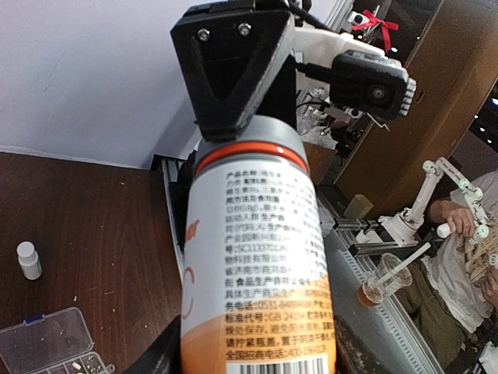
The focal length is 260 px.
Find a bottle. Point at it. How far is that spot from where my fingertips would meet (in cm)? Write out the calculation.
Where the fingertips would meet: at (258, 330), depth ≈ 9.3 cm
Bottle: at (258, 313), depth ≈ 6.1 cm
Ahead = object depth − fingertip depth = 6.1 − 9.3 = -3.2 cm
Right of the fingertips ≈ 0.0 cm
Down from the fingertips ≈ -2.3 cm
Straight-line distance = √(ahead² + right² + down²) = √((-3.2)² + 0.0² + (-2.3)²) = 3.9 cm
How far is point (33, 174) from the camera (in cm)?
43.9
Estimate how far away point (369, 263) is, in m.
0.721
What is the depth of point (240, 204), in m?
0.078
